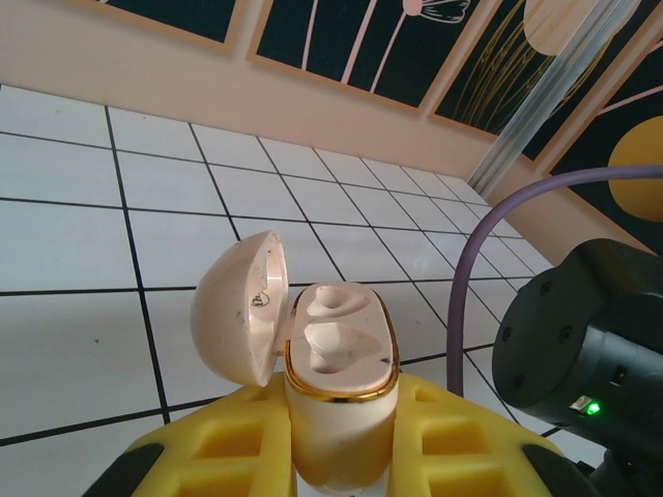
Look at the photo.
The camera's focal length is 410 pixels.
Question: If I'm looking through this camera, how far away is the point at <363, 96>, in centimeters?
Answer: It's roughly 64.4 centimeters from the lens.

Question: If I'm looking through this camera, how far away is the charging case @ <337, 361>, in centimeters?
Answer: It's roughly 8.2 centimeters from the lens.

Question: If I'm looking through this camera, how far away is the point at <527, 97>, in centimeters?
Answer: It's roughly 81.1 centimeters from the lens.

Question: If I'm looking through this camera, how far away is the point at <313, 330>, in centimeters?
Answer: It's roughly 8.7 centimeters from the lens.

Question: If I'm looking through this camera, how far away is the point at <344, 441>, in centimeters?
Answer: It's roughly 7.1 centimeters from the lens.

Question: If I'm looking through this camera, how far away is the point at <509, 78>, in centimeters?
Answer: It's roughly 75.4 centimeters from the lens.

